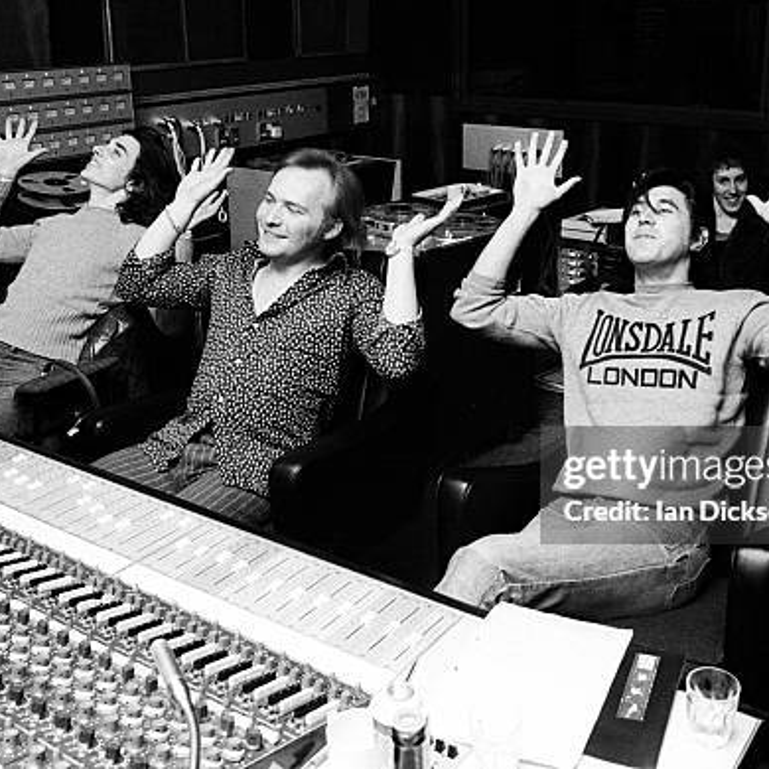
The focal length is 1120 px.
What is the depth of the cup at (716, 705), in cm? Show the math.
Edges: (712, 665), (712, 745)
Physical size ≈ 9.3 cm
Size in pixels = 745 - 665 = 80 px
Depth = focal length · physical size / size in pixels = 1120 · 9.3 / 80 = 130.2 cm
